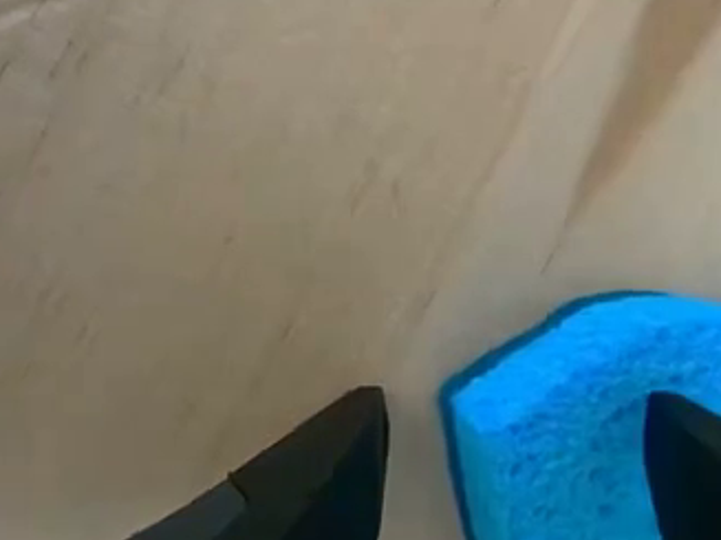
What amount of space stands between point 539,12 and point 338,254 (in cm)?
4.5

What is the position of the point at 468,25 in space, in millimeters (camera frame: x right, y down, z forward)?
(15, -34, 99)

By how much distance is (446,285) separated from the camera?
0.107m

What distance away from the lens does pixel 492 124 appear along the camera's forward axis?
0.103 meters

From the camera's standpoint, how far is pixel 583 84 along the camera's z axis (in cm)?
10.7

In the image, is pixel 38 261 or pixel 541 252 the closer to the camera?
pixel 38 261

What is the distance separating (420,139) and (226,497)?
54 millimetres

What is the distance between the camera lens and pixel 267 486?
0.241ft

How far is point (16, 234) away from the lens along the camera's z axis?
0.282 ft

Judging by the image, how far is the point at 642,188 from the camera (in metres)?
0.116

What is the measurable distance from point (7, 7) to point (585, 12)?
0.075m

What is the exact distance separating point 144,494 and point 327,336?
3.2 centimetres

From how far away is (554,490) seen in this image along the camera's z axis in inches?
4.09

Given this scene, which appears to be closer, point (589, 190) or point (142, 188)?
point (142, 188)

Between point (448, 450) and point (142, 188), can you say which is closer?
point (142, 188)

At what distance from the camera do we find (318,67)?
0.093 meters

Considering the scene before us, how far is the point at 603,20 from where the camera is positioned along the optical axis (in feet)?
0.347

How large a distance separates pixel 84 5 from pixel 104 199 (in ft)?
0.069

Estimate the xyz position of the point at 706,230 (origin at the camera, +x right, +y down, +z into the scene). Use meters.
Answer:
(0.063, -0.007, 0.123)

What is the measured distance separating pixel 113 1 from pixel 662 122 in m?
0.083

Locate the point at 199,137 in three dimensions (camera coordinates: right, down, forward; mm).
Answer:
(-19, -16, 90)
